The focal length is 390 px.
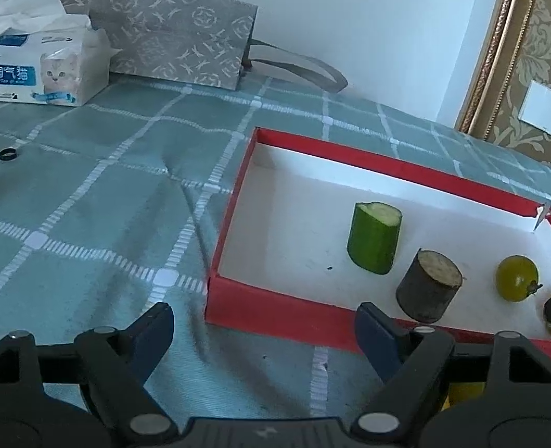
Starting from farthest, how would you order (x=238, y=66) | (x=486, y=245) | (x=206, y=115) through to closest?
(x=238, y=66) > (x=206, y=115) > (x=486, y=245)

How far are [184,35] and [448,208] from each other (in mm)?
375

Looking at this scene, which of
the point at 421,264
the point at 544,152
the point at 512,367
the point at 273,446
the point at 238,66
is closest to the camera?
the point at 273,446

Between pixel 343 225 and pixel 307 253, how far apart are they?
0.165 feet

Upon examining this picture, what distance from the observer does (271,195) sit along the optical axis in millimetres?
299

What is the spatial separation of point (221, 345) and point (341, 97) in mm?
500

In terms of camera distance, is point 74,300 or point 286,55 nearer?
point 74,300

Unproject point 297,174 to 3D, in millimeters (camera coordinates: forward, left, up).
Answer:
(337, -19, 43)

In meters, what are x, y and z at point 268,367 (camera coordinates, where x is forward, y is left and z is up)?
(0.179, 0.003, -0.069)

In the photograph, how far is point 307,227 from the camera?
27.6cm

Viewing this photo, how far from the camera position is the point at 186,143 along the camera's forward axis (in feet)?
1.134

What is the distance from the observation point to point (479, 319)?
0.236 metres

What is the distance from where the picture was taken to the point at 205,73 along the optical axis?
0.463m

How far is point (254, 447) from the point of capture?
2.17 inches

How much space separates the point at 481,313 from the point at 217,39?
0.430 metres

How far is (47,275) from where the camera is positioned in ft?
0.616

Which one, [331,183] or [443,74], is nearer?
[331,183]

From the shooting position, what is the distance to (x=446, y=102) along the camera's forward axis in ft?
2.424

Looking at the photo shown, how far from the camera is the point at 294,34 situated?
70.9cm

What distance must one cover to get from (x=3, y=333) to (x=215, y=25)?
0.428m

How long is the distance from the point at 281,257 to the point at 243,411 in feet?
0.355

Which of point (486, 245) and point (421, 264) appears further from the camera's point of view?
point (486, 245)

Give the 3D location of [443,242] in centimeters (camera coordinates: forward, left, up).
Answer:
(30.3, -13.9, -1.6)
